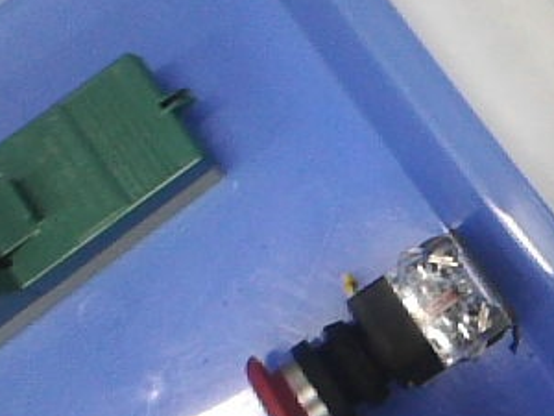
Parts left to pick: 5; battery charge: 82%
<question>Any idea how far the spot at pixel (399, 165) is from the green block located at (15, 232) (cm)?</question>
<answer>12.2 centimetres</answer>
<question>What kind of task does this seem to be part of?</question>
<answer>Probably picking or sorting parts</answer>
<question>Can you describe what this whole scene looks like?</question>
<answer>A shiny blue tray with a raised edge holds a green block-shaped part with a grey lower edge and a push-button assembly with a red cap, a black body and a clear end showing metal pieces. A pale surface is visible beyond the tray's edge.</answer>
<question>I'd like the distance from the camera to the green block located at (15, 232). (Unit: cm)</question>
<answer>27.8 centimetres</answer>
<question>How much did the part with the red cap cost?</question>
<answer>Can't tell from the photo</answer>
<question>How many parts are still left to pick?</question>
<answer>There are 5 parts left to pick.</answer>
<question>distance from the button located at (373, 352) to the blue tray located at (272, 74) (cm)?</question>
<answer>10.3 centimetres</answer>
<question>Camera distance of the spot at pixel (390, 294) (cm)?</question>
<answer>26.1 centimetres</answer>
